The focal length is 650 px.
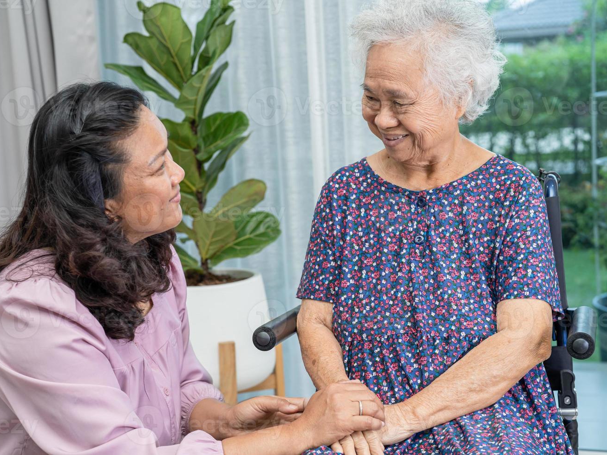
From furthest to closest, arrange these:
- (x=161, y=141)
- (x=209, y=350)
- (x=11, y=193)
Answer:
(x=11, y=193)
(x=209, y=350)
(x=161, y=141)

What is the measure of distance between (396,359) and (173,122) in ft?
3.88

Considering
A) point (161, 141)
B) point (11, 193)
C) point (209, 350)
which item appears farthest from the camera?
point (11, 193)

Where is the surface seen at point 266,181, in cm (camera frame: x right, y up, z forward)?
(-15, 19, 273)

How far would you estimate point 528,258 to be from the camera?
141 cm

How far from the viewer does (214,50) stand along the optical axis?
2.23 meters

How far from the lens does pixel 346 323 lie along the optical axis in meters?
1.53

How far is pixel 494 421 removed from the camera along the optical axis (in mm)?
1359

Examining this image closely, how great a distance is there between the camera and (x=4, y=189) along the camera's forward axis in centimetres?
263

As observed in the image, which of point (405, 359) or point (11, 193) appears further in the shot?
point (11, 193)

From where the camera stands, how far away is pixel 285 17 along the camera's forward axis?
102 inches

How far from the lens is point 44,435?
110 cm

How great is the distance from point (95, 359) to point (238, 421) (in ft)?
1.33

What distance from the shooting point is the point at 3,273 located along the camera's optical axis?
3.87ft

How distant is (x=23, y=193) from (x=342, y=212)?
720 mm

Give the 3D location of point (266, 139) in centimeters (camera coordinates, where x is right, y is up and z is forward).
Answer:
(-15, 37, 270)

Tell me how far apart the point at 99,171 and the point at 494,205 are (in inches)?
33.6

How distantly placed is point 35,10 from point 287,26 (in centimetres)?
97

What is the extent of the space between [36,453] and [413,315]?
816 mm

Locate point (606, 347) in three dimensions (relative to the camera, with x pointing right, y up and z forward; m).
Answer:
(1.19, -0.47, 2.57)

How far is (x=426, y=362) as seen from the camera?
4.71 feet

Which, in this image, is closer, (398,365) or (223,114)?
(398,365)
